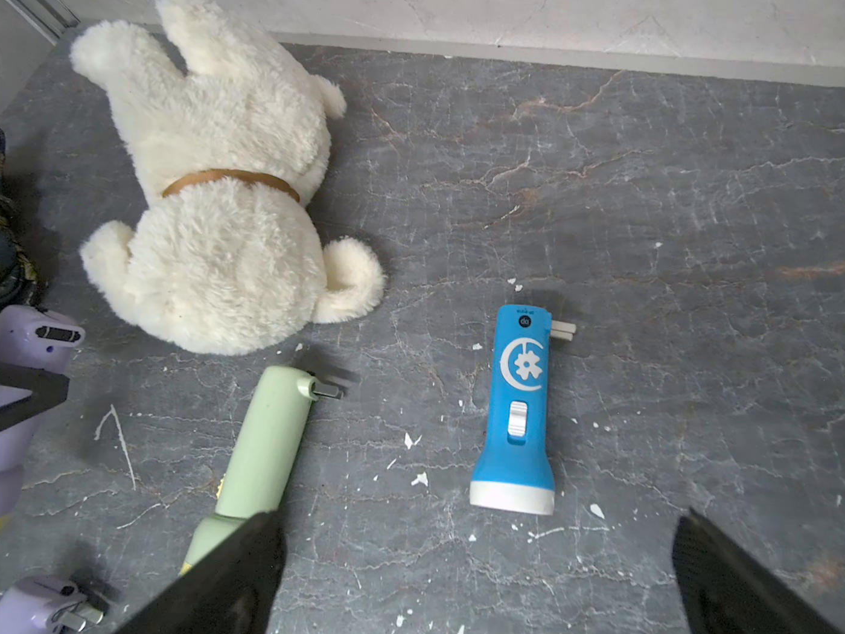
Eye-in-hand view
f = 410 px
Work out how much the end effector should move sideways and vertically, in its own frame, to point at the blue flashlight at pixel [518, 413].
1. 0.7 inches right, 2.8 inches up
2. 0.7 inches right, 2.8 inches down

2. 0.7 inches right, 2.8 inches down

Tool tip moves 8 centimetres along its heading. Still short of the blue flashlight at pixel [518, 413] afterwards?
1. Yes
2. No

1. Yes

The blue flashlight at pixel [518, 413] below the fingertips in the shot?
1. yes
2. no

2. no

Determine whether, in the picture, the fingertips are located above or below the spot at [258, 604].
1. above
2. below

1. above

